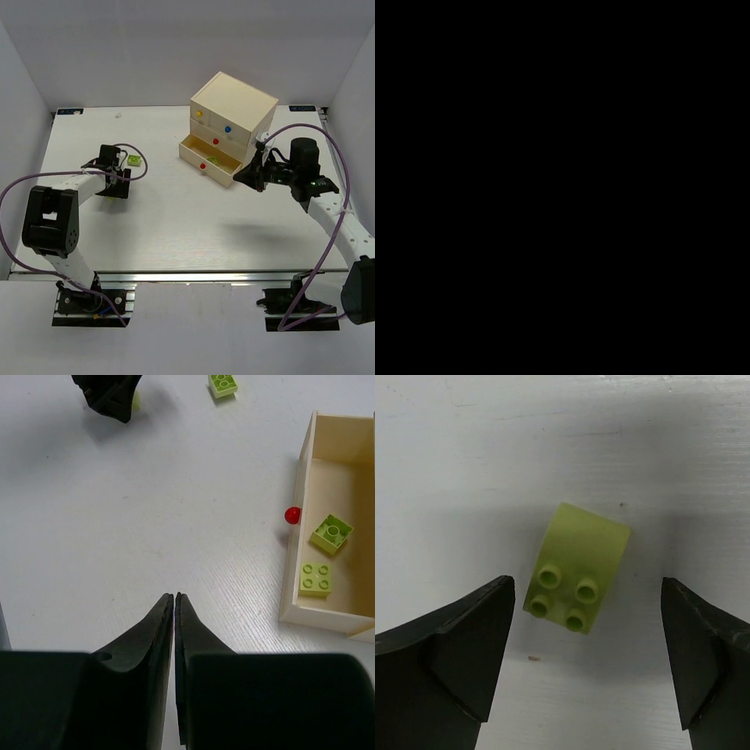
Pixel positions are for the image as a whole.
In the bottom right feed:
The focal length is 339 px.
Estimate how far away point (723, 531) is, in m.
0.136
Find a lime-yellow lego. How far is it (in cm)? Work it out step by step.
Position in the image: (579, 568)
Endpoints: (555, 621), (595, 514)
Apparent size = √((595 - 555)² + (621 - 514)²) = 114 px
Actual size ≈ 4.8 cm
Distance = focal length · actual size / apparent size = 339 · 4.8 / 114 = 14.3 cm
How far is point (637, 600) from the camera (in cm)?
15.6
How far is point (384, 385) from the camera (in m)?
0.135
